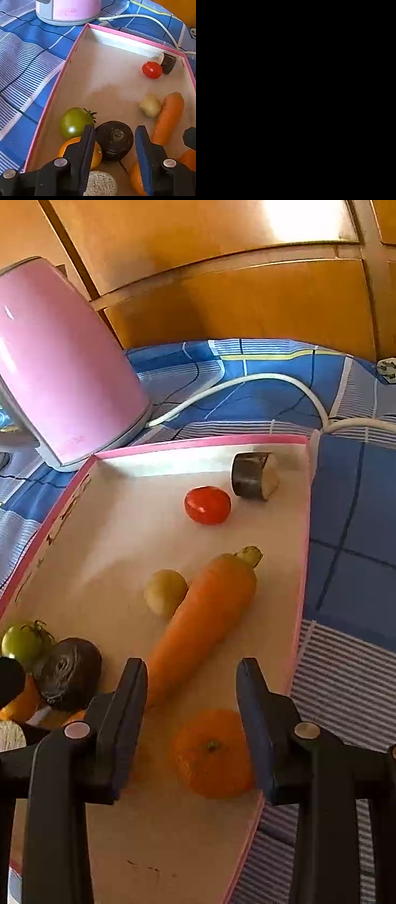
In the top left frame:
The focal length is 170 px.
Distance of the red tomato at (152, 70) from the lens?
=> 0.253 m.
the carrot at (168, 116) or the green tomato at (75, 122) nearer to camera
=> The green tomato.
Looking at the red tomato at (152, 70), how wide is it?
=> 0.032 m.
Give me the width of the small pale potato at (150, 104), please.
=> 0.028 m.
For this image, determine the depth of the pink-rimmed tray at (71, 58).
=> 0.219 m.
